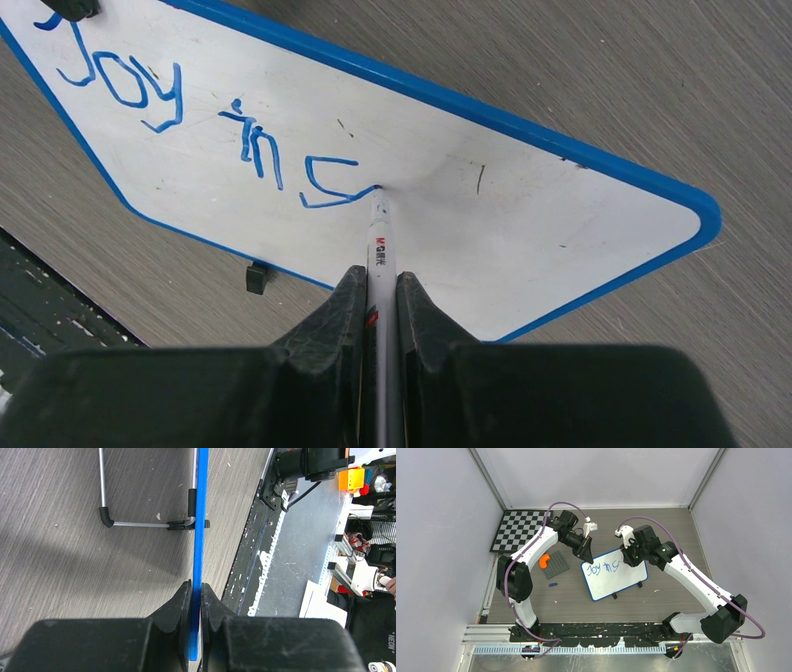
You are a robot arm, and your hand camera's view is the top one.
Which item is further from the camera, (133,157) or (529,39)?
(529,39)

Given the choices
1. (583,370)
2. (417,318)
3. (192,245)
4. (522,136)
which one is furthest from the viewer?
(192,245)

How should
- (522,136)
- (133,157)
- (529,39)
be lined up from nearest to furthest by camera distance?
(522,136) < (133,157) < (529,39)

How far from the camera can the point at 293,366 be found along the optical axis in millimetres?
42

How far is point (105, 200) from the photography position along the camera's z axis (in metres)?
0.323

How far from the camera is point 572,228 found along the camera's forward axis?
17.0cm

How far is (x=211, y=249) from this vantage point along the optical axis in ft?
1.084

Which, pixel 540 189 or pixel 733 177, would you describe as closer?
pixel 540 189

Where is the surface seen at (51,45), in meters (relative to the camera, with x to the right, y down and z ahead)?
(-0.144, -0.078, 0.169)

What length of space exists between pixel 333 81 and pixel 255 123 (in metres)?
0.050

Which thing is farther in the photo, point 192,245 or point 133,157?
point 192,245

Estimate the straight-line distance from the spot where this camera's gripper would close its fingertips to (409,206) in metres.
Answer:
0.052

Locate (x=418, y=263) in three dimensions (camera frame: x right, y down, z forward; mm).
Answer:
(16, 20, 235)

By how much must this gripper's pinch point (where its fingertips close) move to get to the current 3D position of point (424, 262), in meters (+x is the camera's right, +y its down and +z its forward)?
(0.023, 0.001, 0.083)

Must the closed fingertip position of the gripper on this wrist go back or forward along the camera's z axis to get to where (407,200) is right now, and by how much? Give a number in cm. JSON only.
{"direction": "forward", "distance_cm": 3.8}

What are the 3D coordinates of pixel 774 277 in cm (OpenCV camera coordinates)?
(32.6, 4.1, 34.0)

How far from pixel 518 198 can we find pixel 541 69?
197mm

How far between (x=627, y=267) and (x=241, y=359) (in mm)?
187

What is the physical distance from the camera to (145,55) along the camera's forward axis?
158mm

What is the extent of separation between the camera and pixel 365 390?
0.097 meters

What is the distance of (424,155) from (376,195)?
0.030 m

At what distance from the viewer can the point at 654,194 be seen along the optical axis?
5.56 inches

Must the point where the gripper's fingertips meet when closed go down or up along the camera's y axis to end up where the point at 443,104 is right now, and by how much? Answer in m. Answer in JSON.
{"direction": "up", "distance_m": 0.060}

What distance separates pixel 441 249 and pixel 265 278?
6.20 inches

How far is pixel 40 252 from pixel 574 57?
45.8 centimetres

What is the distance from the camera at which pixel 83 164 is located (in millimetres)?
319

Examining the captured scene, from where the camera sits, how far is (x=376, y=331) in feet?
0.358
